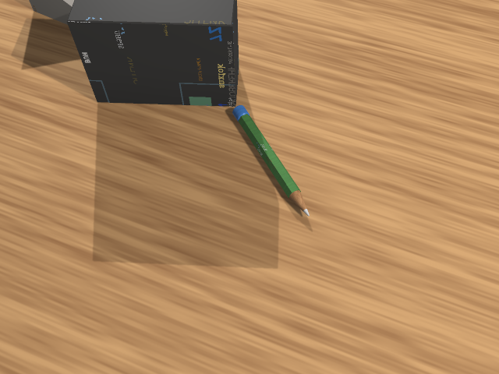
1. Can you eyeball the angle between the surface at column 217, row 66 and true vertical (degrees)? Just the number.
0
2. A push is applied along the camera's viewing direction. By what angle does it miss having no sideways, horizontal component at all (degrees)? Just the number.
32
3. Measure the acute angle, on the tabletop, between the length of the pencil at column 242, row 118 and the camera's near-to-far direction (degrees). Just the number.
27
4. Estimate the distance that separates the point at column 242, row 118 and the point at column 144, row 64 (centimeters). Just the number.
7.9
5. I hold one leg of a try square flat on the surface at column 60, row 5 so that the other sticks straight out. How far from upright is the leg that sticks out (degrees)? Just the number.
90
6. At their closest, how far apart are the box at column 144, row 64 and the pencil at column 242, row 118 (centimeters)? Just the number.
0.6
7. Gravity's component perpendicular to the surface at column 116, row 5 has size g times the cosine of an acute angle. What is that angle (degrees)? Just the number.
0
